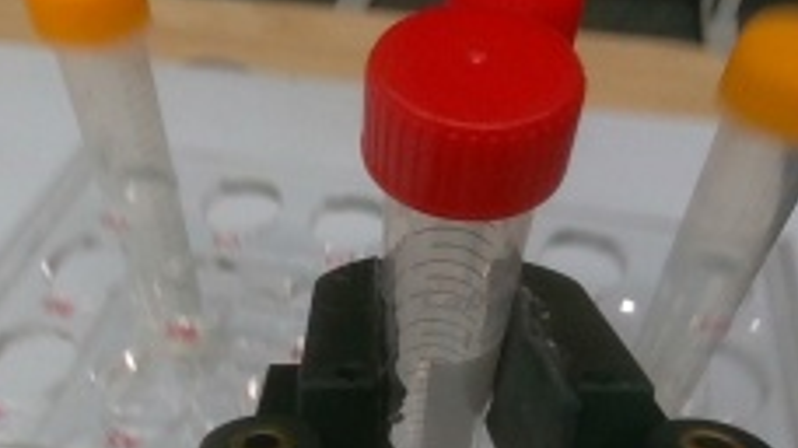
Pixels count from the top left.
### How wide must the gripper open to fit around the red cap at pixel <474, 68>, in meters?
0.018 m

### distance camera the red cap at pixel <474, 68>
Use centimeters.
6.5 cm

